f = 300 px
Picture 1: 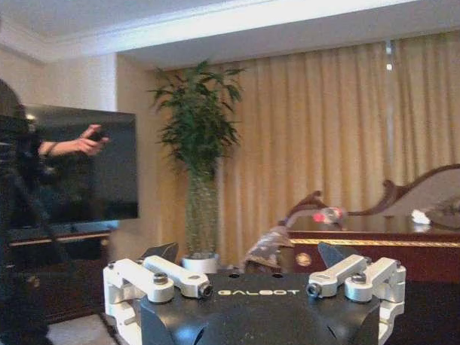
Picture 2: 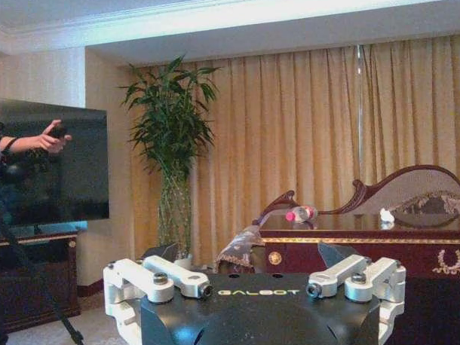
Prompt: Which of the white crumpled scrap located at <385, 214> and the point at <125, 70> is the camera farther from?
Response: The point at <125, 70>

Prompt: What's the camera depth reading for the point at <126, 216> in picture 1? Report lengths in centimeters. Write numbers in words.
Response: Two hundred fifty-seven centimetres

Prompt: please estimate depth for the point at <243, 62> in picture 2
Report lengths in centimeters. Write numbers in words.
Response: Three hundred twenty-three centimetres

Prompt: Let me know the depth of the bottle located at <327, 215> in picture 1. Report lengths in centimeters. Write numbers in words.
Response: One hundred fifteen centimetres

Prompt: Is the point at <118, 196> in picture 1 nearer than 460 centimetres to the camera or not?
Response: Yes

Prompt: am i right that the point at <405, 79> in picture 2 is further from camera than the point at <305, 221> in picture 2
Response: Yes

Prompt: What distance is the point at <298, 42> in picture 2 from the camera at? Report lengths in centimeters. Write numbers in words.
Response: Two hundred eighty-five centimetres

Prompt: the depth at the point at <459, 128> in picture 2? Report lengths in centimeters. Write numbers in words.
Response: Two hundred eighty-one centimetres

